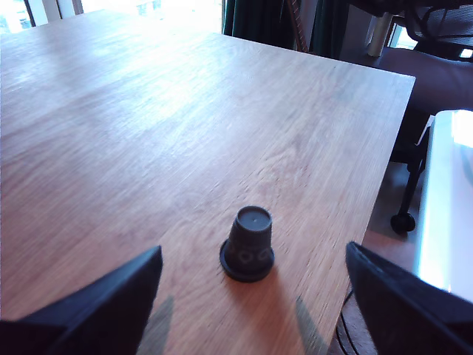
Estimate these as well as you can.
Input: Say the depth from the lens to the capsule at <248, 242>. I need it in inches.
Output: Around 7.8in.
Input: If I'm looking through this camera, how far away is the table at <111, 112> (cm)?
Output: The table at <111, 112> sits about 37.1cm away.
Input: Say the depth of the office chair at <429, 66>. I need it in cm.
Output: Approximately 107.0cm.
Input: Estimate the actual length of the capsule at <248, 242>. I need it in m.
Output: 0.048m, roughly.
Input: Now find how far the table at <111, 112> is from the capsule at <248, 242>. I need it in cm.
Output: Close to 25.0cm.
